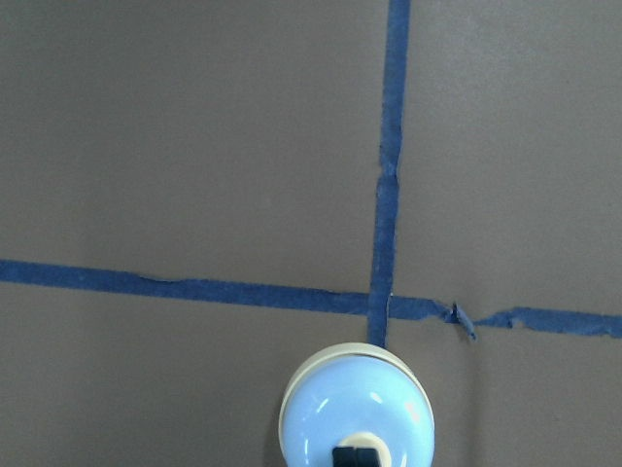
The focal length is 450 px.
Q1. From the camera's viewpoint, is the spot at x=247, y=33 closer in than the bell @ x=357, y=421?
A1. No

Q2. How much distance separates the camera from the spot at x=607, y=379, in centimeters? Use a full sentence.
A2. The depth of the spot at x=607, y=379 is 19.9 centimeters.

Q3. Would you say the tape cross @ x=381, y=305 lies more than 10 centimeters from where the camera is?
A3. Yes

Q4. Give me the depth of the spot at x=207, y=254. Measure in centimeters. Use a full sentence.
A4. The spot at x=207, y=254 appears at a camera distance of 20.6 centimeters.

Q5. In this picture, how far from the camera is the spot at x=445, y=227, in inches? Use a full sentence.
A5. The distance between the lens and the spot at x=445, y=227 is 8.0 inches.

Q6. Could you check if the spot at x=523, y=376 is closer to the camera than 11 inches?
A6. Yes

